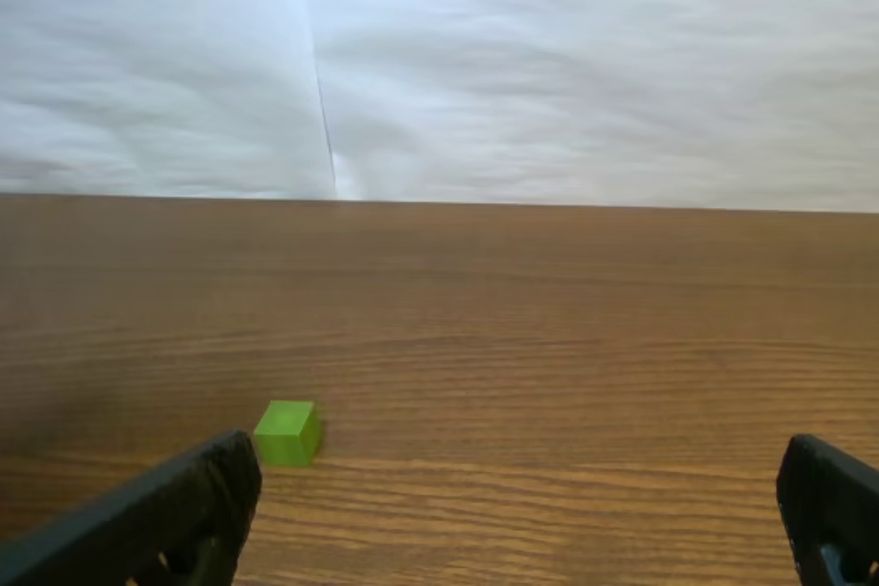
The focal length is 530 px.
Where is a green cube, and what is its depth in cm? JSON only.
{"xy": [288, 432], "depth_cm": 30.3}
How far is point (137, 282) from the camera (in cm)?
48.1
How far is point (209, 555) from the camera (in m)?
0.087
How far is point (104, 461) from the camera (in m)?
0.312
